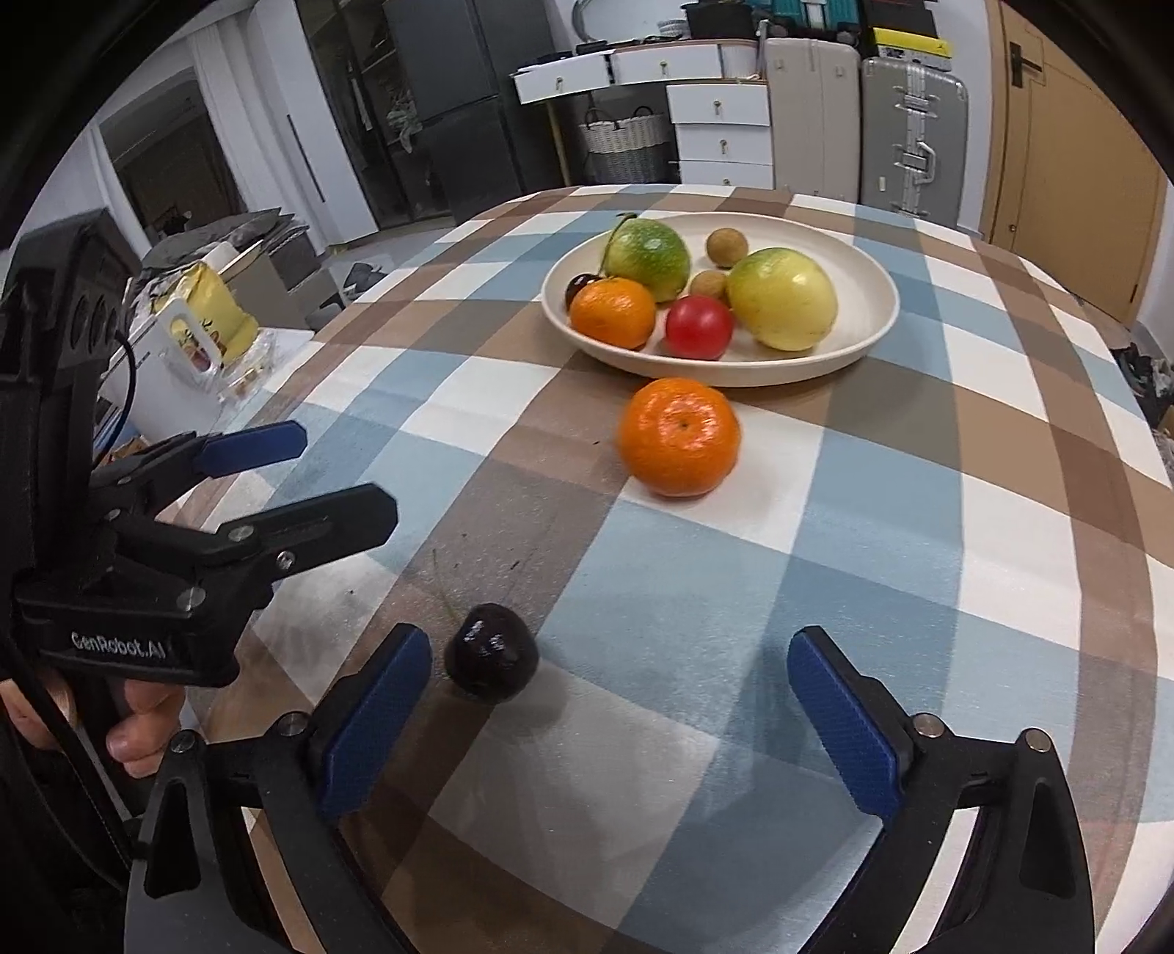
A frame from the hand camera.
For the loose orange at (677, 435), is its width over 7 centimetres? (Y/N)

N.

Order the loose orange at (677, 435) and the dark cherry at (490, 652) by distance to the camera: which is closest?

The dark cherry is in front.

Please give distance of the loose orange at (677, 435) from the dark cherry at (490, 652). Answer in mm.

It comes to 103 millimetres.

